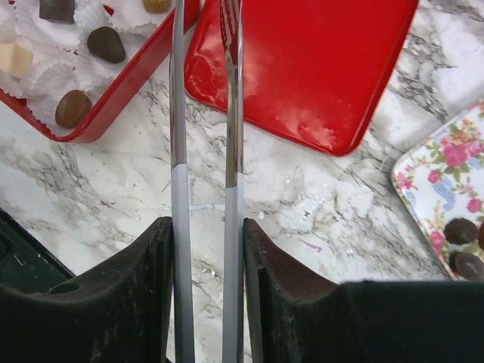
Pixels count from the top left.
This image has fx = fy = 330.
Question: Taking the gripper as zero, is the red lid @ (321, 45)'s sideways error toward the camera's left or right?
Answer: Right.

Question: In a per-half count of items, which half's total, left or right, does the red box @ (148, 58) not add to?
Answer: Right.

